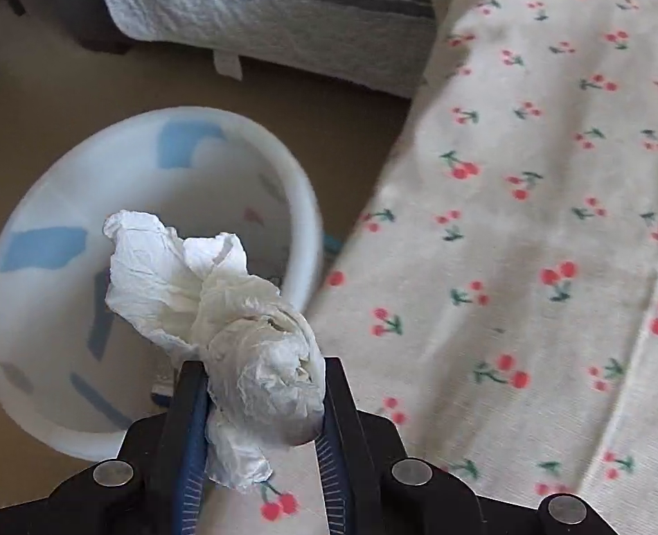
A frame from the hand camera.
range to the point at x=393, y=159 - 8 in
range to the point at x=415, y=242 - 8 in
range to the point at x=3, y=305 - 9 in
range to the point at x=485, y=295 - 7 in
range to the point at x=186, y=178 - 12 in
